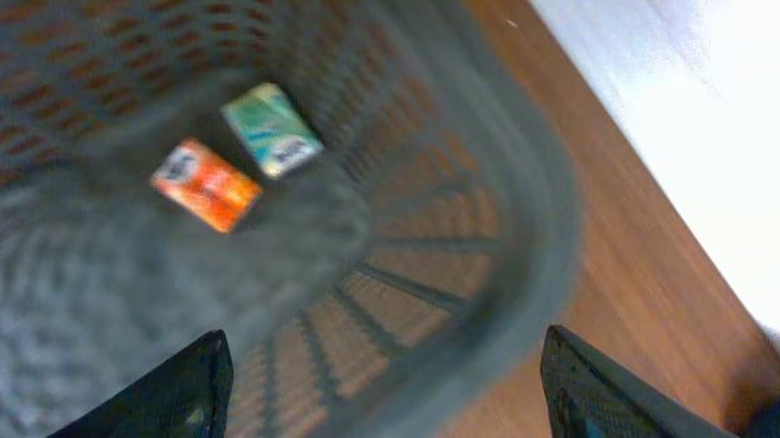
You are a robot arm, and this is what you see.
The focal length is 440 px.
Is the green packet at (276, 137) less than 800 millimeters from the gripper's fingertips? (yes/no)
yes

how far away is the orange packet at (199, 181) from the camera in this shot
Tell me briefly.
About 368 millimeters from the camera.

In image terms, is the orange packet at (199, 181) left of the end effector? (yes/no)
yes

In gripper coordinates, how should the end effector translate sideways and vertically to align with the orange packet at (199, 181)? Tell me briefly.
It's 161 millimeters to the left and 77 millimeters down.

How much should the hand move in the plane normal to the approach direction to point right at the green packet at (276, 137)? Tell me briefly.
Move 100 millimeters to the left and 49 millimeters down.

